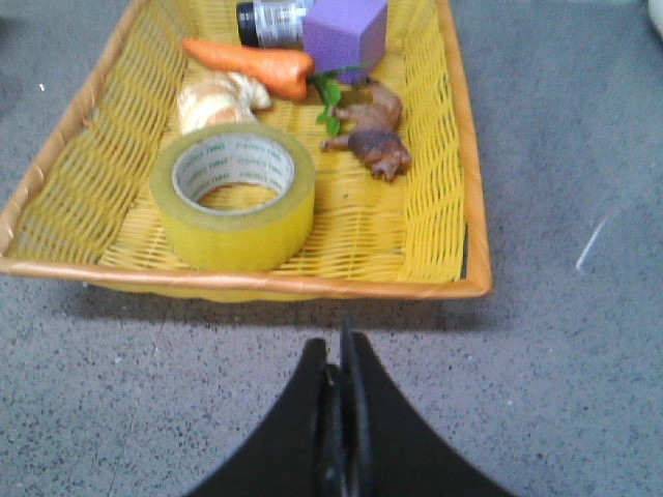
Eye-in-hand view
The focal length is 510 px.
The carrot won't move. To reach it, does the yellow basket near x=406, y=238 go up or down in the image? up
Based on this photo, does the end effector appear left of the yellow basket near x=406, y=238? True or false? true
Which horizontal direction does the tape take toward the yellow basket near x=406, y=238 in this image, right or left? right
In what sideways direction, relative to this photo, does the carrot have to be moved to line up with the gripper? right
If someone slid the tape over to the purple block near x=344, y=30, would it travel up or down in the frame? up
